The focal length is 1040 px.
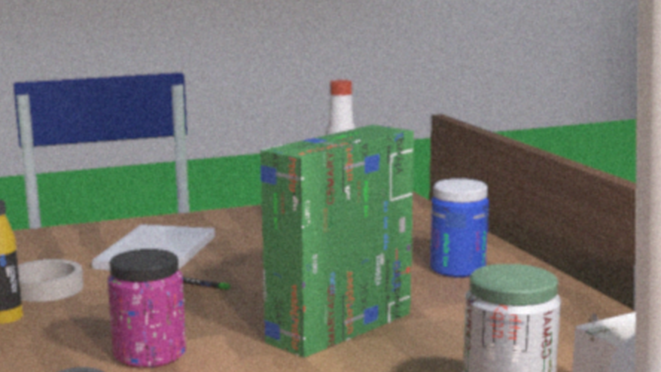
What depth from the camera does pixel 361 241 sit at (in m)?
1.126

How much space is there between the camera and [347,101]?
1413mm

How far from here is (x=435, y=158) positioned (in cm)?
177.8

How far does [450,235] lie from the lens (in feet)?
4.335

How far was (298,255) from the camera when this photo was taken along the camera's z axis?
3.496 feet

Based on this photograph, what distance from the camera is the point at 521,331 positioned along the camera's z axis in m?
0.921

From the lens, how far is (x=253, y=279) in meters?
1.338

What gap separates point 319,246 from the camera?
107.8cm

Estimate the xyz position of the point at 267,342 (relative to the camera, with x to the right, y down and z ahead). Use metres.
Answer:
(-0.068, 0.170, 1.125)

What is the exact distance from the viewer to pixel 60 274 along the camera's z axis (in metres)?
1.338
